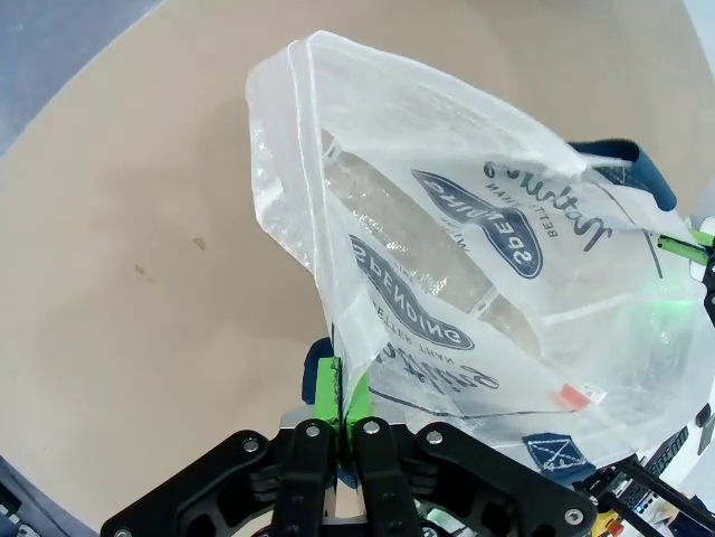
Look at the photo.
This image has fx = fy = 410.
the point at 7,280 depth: 0.278 metres
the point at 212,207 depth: 0.321 metres
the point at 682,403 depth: 0.203 metres
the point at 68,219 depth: 0.286 metres
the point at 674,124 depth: 0.451 metres
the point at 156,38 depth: 0.271 metres
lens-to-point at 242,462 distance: 0.090 metres
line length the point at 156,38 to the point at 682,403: 0.487 metres
